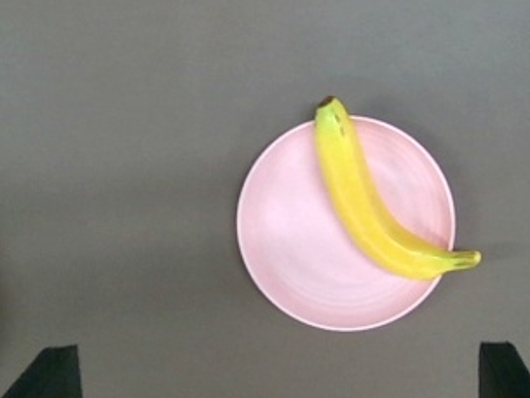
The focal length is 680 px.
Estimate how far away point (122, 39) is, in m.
0.634
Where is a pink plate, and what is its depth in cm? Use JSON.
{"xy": [304, 260], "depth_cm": 63.1}
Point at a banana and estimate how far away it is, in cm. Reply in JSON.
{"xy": [368, 222], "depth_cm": 59.6}
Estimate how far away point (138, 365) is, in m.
0.648
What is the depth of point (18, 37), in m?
0.637
